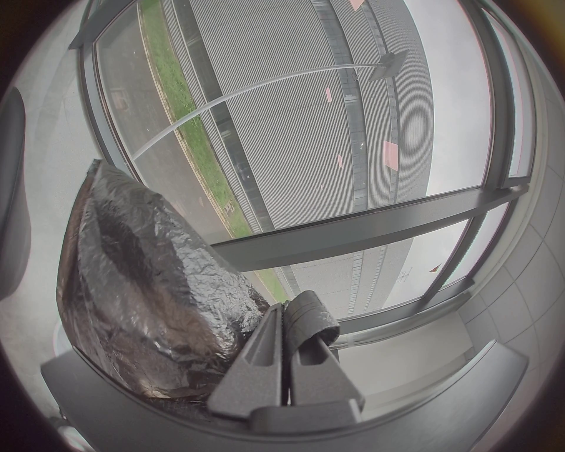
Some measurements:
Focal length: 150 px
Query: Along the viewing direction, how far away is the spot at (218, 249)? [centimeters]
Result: Looking through the camera, the spot at (218, 249) is about 76.2 centimeters away.
